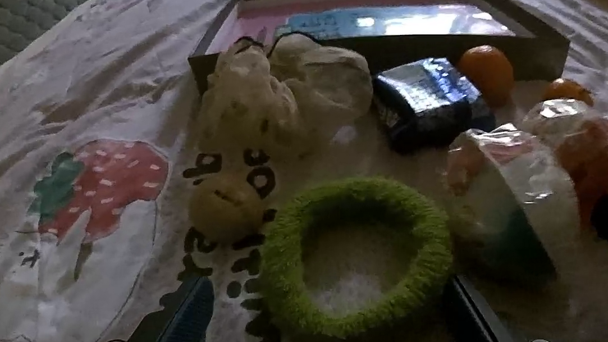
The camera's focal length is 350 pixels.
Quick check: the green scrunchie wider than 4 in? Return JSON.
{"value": false}
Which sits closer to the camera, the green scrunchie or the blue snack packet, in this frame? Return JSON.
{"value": "green scrunchie"}
